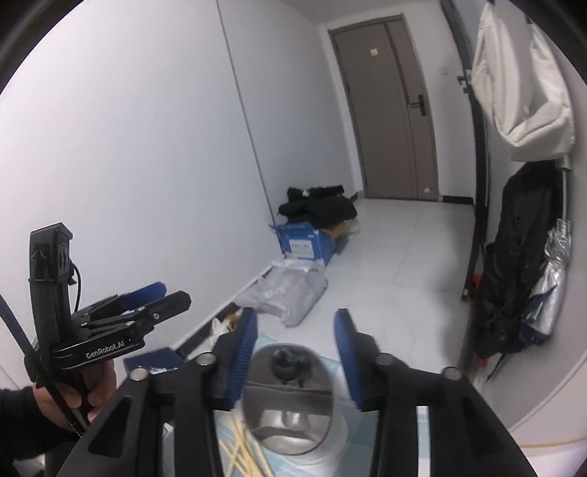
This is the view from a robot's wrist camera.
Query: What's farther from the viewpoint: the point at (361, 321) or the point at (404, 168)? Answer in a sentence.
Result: Between the point at (361, 321) and the point at (404, 168), the more distant from the lens is the point at (404, 168).
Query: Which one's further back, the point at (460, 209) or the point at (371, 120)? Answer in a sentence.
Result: Comparing how far the point at (460, 209) and the point at (371, 120) are from the camera, the farther is the point at (371, 120).
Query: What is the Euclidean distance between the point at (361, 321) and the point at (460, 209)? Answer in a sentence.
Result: A string stretched from the point at (361, 321) to the point at (460, 209) would measure 1.60 m.
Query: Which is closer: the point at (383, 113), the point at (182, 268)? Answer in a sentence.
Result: In the depth comparison of the point at (383, 113) and the point at (182, 268), the closer one is the point at (182, 268).
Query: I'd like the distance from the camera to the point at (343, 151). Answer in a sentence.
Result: The point at (343, 151) appears at a camera distance of 2.17 m.
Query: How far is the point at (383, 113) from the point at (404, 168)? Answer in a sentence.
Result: The straight-line distance between the point at (383, 113) and the point at (404, 168) is 0.60 m.
